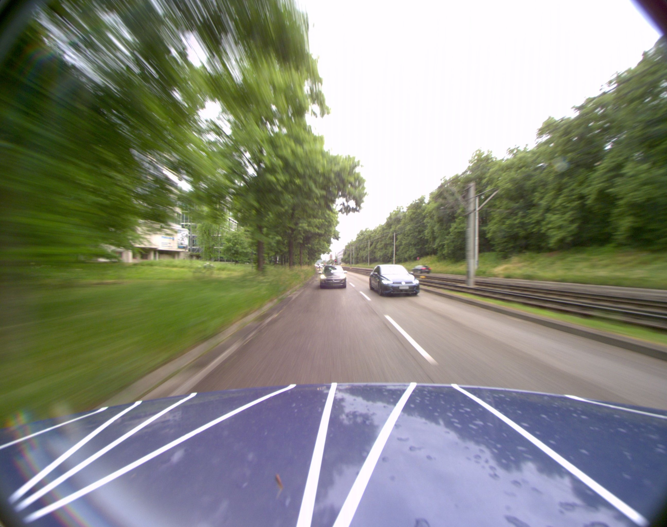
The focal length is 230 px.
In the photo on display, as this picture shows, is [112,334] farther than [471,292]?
No

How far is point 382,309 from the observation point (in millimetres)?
8321

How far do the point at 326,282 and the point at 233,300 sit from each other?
853 centimetres

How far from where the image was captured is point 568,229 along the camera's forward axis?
22049 millimetres

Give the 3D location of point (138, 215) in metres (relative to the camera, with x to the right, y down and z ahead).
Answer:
(-4.45, -1.14, 5.30)

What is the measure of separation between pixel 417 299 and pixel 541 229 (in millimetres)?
25499

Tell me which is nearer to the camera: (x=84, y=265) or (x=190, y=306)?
(x=84, y=265)

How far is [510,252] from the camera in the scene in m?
30.1

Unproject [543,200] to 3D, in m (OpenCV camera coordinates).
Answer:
(24.24, -7.63, 27.17)

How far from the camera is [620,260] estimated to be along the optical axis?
18.9 metres

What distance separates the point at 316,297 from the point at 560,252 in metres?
28.9

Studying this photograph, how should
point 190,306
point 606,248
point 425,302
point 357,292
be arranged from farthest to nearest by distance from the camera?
point 606,248, point 357,292, point 425,302, point 190,306

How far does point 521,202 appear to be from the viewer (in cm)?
2883

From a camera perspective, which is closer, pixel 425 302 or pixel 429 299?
pixel 425 302

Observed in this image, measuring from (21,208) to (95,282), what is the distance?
2504 millimetres

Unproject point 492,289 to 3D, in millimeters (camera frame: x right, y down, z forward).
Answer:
(10062, 1472, 14988)

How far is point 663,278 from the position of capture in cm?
1474

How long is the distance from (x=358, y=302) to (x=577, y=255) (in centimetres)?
2515

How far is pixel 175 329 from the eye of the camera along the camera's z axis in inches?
145

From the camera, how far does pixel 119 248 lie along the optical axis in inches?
174

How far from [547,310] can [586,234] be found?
21.9 metres

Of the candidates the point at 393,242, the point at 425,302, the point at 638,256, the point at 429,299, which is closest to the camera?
the point at 425,302

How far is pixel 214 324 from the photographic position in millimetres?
4765
